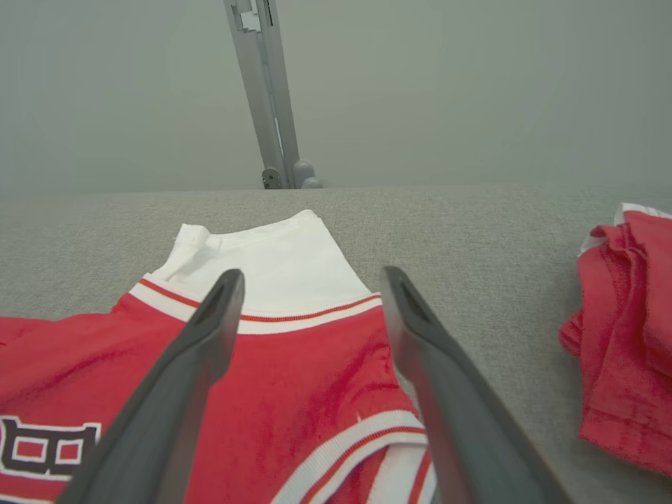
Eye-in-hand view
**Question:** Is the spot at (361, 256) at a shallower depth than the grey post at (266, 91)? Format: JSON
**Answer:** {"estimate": true}

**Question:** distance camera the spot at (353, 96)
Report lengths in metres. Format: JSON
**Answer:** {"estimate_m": 0.584}

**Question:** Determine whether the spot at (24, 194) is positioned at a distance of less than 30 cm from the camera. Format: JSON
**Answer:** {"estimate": false}

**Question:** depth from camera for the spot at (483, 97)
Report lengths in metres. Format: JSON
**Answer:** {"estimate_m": 0.565}

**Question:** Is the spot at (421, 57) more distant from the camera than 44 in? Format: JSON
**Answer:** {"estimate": false}

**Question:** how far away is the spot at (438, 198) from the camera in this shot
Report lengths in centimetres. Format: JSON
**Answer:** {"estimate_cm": 31.5}

